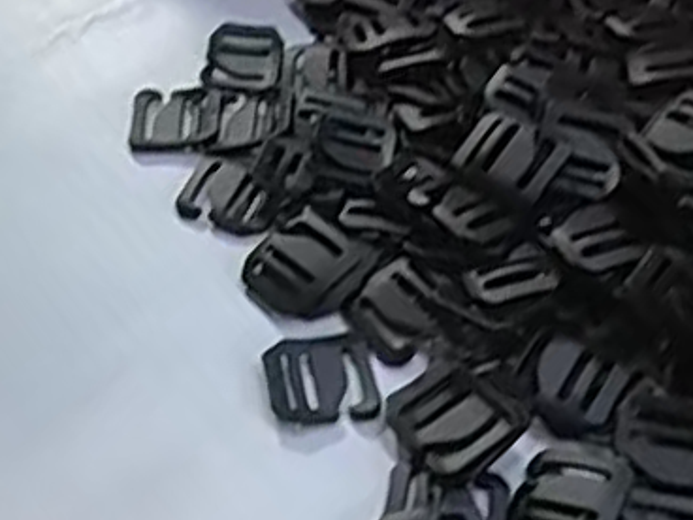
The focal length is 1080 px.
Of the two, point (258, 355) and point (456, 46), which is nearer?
point (258, 355)

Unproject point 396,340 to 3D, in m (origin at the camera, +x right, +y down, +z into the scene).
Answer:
(0.016, 0.026, 0.352)

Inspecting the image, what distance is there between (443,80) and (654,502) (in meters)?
0.172

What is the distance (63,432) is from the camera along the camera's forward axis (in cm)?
33.5

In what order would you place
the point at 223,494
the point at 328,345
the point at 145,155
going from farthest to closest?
the point at 145,155 → the point at 328,345 → the point at 223,494

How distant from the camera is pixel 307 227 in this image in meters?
0.373

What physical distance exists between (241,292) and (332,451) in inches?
2.61

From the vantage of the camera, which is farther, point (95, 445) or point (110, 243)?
point (110, 243)

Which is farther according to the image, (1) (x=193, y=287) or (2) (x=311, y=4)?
(2) (x=311, y=4)

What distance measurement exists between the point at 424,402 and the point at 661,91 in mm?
143

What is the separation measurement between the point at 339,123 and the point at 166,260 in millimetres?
82

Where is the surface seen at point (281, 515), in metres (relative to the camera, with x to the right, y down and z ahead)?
(-0.019, 0.074, 0.314)

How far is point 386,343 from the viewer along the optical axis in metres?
0.351

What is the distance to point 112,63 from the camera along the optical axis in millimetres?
435

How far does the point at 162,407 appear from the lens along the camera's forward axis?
0.338m

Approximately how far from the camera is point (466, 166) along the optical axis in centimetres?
37.2

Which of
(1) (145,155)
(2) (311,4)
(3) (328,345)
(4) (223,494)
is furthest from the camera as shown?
(2) (311,4)

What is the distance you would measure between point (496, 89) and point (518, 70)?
0.041 feet

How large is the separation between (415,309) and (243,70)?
0.426 feet

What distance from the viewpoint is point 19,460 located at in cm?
32.8

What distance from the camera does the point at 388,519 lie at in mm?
308

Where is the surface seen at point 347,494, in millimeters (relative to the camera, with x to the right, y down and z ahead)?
(0, 69, 319)

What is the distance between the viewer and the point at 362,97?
410 millimetres
